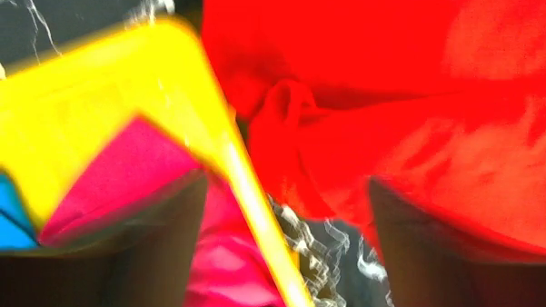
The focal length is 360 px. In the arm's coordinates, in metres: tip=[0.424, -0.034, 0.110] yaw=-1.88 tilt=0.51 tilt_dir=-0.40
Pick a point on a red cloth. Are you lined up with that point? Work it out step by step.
Red cloth: pixel (402, 49)
Going straight down, the gripper lands at: (281, 114)
Offset right in the image ≈ 0.077 m
Offset up in the image ≈ 0.044 m
Image right, in the arm's axes = (cos(yaw), sin(yaw)) = (cos(-1.88), sin(-1.88)) = (-0.304, -0.953)
Image up, in the arm's axes = (-sin(yaw), cos(yaw)) = (0.953, -0.304)
Move = offset right * image right + offset up * image up = 0.077 * (-0.304, -0.953) + 0.044 * (0.953, -0.304) = (0.019, -0.087) m
Target = tip + move = (0.424, -0.034) + (0.019, -0.087) = (0.443, -0.121) m
Length of the move = sqrt(0.019^2 + (-0.087)^2) = 0.089 m
Lined up (within 0.02 m)? 0.089 >= 0.02, so no
